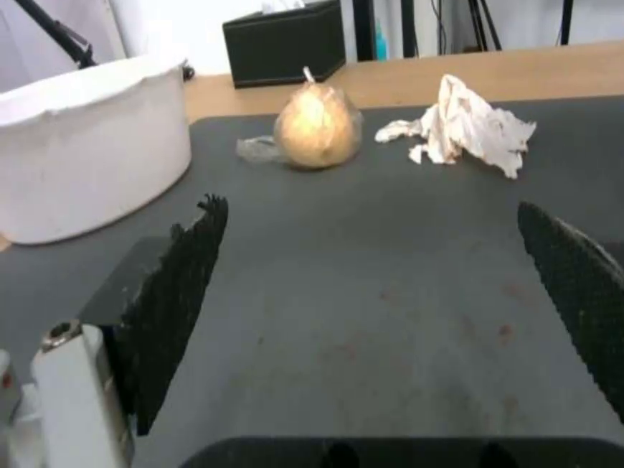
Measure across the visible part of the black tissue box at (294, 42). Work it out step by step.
Actual span ≈ 22.7 cm
Edge pixels: (227, 49), (344, 38)
Apparent span = √((344 - 227)² + (49 - 38)²) = 118 px
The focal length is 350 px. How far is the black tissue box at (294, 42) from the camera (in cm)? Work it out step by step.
Distance = focal length × actual span / apparent span = 350 × 22.7 / 118 = 67.3 cm
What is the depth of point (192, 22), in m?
0.83
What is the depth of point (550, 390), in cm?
16.0
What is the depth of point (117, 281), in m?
0.08
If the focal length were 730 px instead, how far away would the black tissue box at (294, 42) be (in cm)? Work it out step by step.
Distance = focal length × actual span / apparent span = 730 × 22.7 / 118 = 140.4 cm
